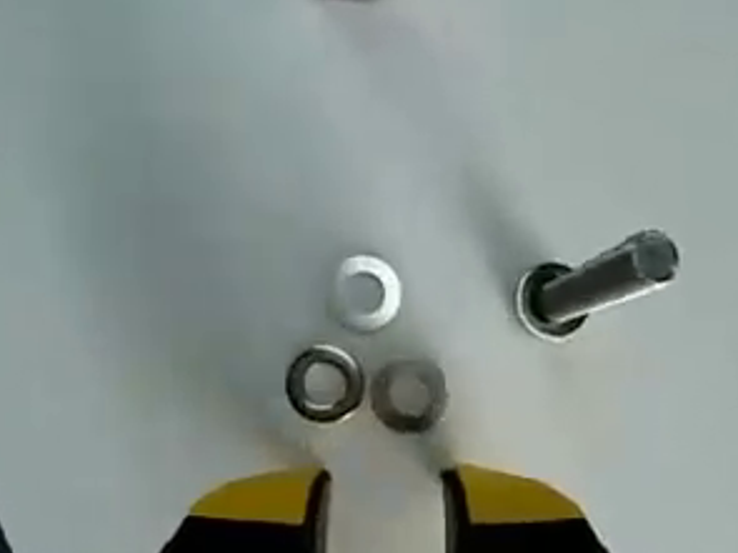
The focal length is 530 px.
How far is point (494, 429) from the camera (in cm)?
12.5
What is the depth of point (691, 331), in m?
0.129
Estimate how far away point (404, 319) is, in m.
0.132
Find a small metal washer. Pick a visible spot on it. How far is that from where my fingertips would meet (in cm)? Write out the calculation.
Where the fingertips would meet: pixel (407, 456), depth ~ 12.8 cm
Small metal washer: pixel (321, 356), depth ~ 13.0 cm
Forward = object depth - fingertip depth = 13.0 - 12.8 = 0.2 cm
Right of the fingertips ~ -2.2 cm
Down from the fingertips ~ -2.6 cm
Distance = sqrt(forward**2 + right**2 + down**2) = sqrt(0.2**2 + (-2.2)**2 + (-2.6)**2) = 3.4 cm
